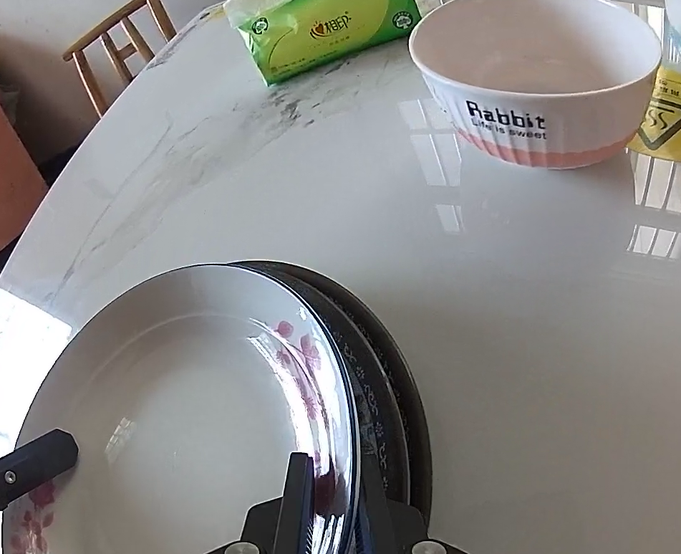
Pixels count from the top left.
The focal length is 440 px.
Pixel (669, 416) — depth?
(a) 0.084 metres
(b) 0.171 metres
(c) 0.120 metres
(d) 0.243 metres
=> c
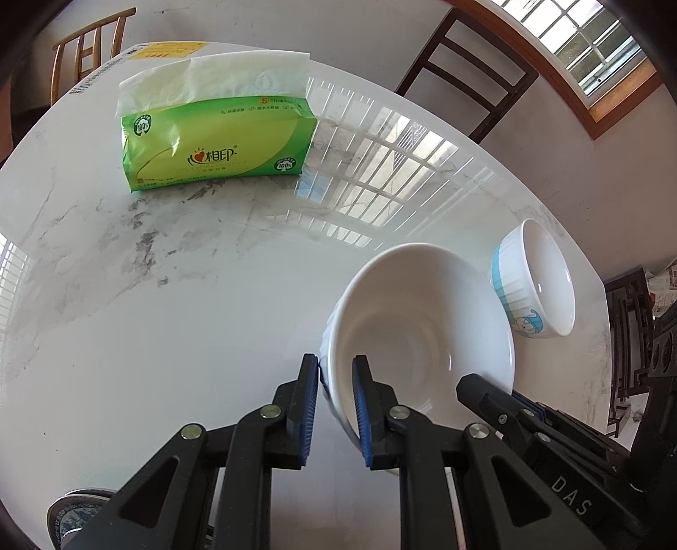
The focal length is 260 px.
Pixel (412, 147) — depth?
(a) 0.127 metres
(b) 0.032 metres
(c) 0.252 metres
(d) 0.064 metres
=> c
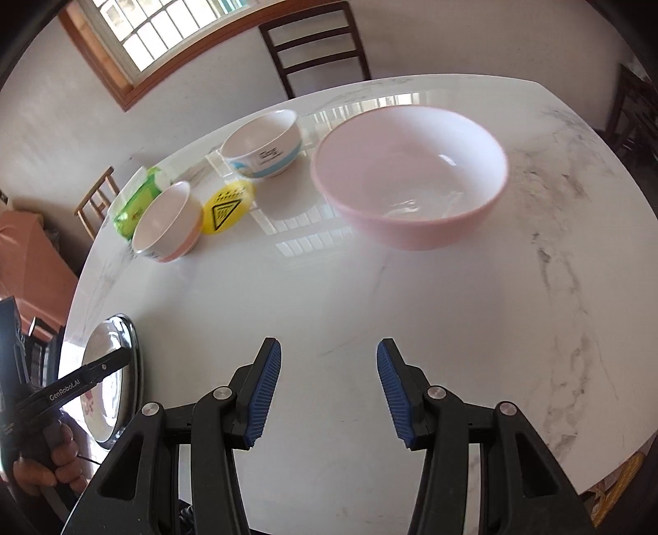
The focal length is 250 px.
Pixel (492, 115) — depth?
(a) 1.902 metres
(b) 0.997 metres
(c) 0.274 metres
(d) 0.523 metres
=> c
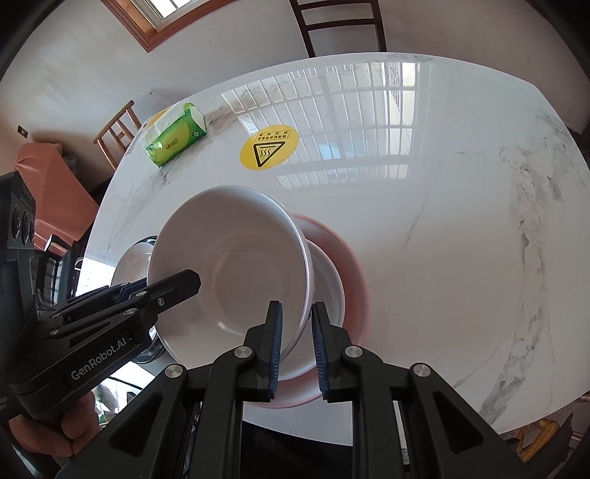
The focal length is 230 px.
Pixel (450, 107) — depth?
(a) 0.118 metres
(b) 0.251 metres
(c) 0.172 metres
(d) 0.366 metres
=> b
